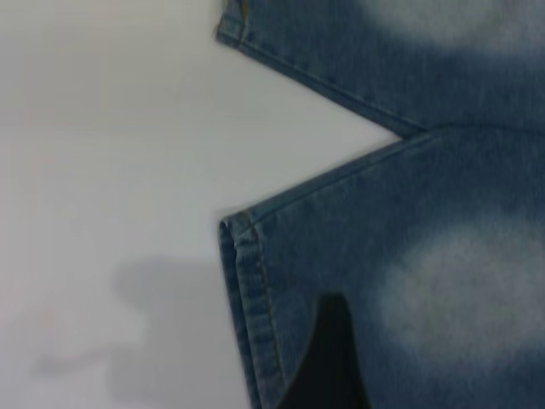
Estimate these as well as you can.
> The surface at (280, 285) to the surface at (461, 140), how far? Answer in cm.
Just about 14.3 cm.
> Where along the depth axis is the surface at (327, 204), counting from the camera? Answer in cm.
About 31.1 cm.
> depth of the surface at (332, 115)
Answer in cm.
Its depth is about 32.3 cm.
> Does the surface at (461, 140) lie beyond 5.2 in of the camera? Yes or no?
Yes.
